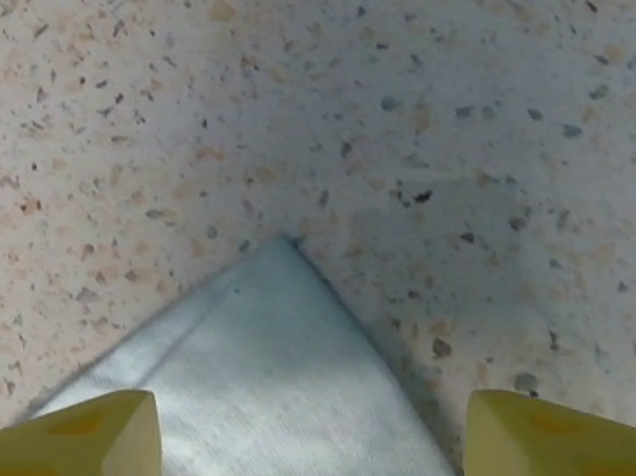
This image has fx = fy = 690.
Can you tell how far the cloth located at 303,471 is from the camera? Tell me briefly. Around 4.5 inches.
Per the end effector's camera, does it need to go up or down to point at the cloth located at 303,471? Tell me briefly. Looks like down.
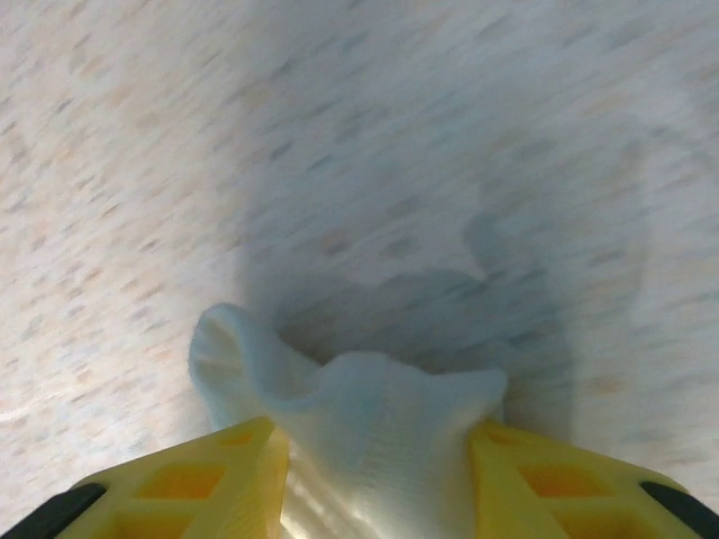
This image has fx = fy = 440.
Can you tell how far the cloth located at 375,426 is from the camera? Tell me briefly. Around 3.2 inches.
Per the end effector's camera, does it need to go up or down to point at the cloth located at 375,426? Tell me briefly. Looks like up.
